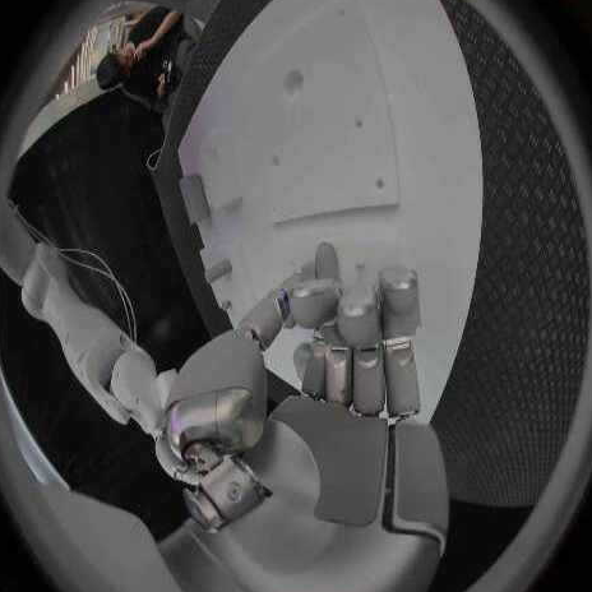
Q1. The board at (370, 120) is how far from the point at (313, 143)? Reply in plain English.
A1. Straight-line distance, the point at (313, 143) to the board at (370, 120): 1.6 inches.

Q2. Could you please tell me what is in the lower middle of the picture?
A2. A grey robotic hand

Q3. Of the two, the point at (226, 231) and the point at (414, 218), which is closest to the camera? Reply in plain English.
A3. Comparing the point at (226, 231) with the point at (414, 218), the nearer to the camera is the point at (414, 218).

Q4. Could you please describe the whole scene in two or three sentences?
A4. A grey robotic hand with metallic joints reaches toward a smooth, pale panel with several small holes in it. Another robot arm with thin cables is on the left, and a dark textured surface is on the right. Part of a person in dark clothing can be seen in the background at the upper left.

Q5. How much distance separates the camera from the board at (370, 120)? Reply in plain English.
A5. In camera coordinates, the board at (370, 120) has a depth of 2.8 inches.

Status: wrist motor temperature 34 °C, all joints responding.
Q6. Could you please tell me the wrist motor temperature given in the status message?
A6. 34 °C

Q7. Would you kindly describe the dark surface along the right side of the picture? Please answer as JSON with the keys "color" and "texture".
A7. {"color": "dark grey", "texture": "patterned with small repeating marks"}

